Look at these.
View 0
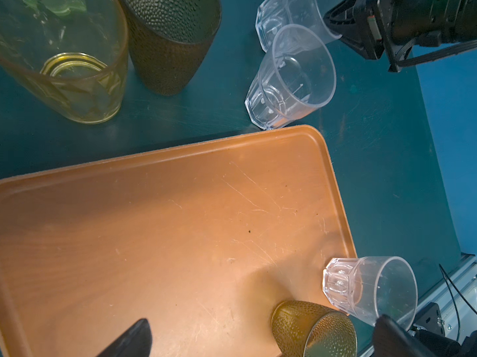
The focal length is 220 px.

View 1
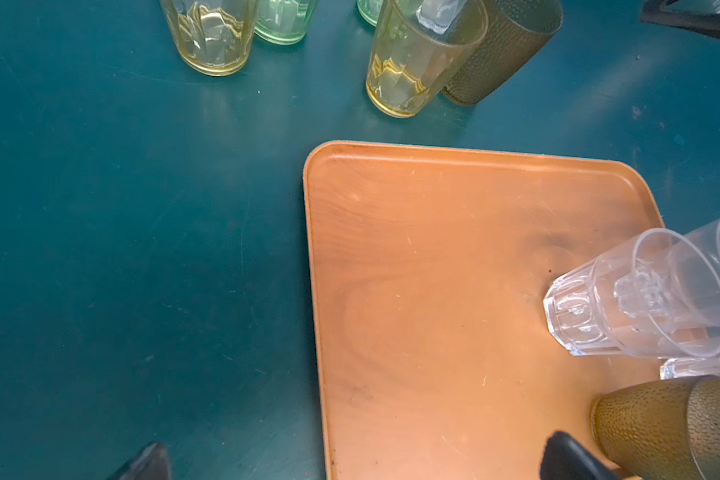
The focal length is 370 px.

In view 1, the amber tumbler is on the right.
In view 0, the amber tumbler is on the right.
